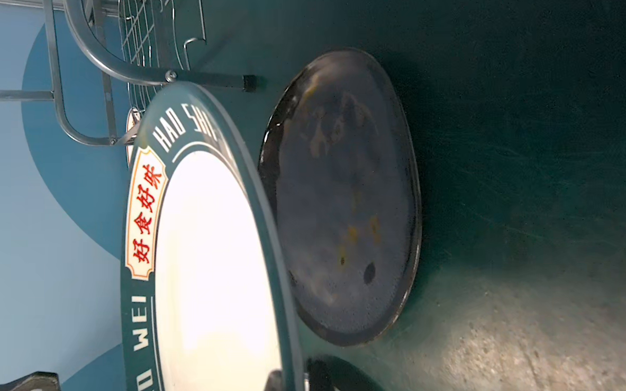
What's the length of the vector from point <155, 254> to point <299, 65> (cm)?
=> Approx. 17cm
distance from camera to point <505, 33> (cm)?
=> Approx. 17cm
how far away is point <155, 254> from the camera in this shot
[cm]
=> Approx. 20cm
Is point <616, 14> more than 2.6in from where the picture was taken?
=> Yes
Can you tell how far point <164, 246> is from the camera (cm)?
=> Approx. 19cm
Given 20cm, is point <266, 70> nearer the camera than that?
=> No
